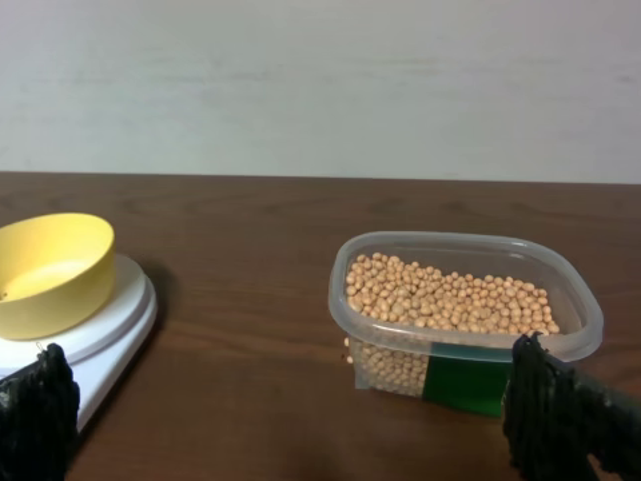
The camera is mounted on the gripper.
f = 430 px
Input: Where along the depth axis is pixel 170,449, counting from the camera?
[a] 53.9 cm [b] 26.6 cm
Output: [b] 26.6 cm
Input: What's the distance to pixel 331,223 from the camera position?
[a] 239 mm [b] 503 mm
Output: [b] 503 mm
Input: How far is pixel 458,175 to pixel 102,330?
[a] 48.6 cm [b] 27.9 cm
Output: [a] 48.6 cm
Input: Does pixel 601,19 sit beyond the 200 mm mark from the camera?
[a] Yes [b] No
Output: [a] Yes
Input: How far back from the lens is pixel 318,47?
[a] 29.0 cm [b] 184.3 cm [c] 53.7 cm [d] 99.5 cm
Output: [c] 53.7 cm
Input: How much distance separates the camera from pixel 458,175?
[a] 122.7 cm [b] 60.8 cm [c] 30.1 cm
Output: [b] 60.8 cm
